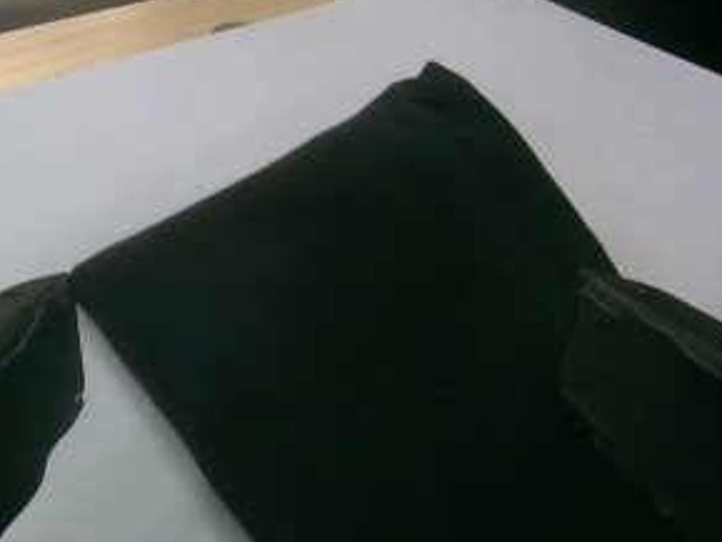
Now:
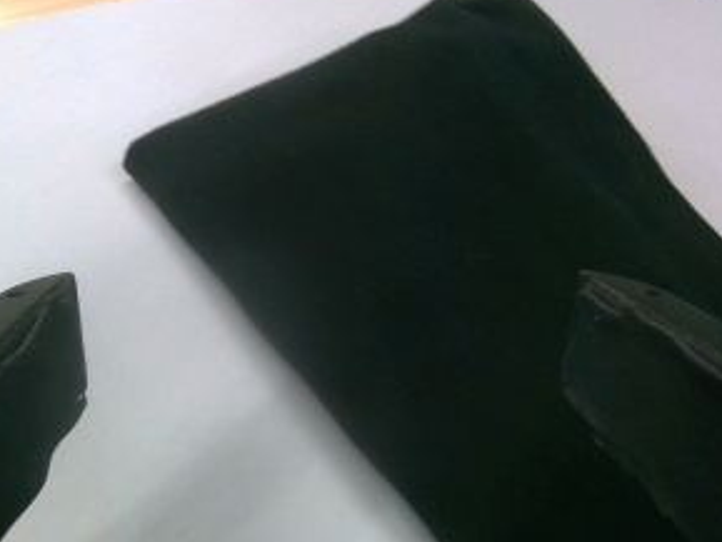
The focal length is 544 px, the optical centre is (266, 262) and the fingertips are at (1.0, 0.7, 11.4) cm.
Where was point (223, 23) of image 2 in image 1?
[174, 101]
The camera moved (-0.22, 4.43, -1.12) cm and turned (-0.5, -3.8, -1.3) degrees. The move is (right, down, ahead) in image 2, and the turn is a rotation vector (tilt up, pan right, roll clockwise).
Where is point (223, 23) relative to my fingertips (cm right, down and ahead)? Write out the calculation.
Same point in image 1: (174, 101)
Lens distortion: small
Without the rotation = (174, 101) rotated by (0.5, 3.8, 1.3) degrees = (214, 96)
Parallax in y = 96 - 23 = 73 px
Pixels from centre = 96 - 262 = -166 px
Depth = (focal length * move down - pixels from centre * move ahead) / parallax = (544 * 4.43 - (-166) * (-1.12)) / 73 = (2409.92 - 185.92) / 73 = 2224 / 73 = 30.5 cm
Right of the camera = (x - centre x) * depth / focal length = (223 - 266) * 30.5 / 544 = -2.4 cm
Down from the camera = (y - centre y) * depth / focal length = (23 - 262) * 30.5 / 544 = -13.4 cm
From the fingertips = (right, down, depth) - fingertips = (-2.4, -13.4, 30.5) - (1.0, 0.7, 11.4) = (-3.4, -14.1, 19.1) cm
Between the fingers? no
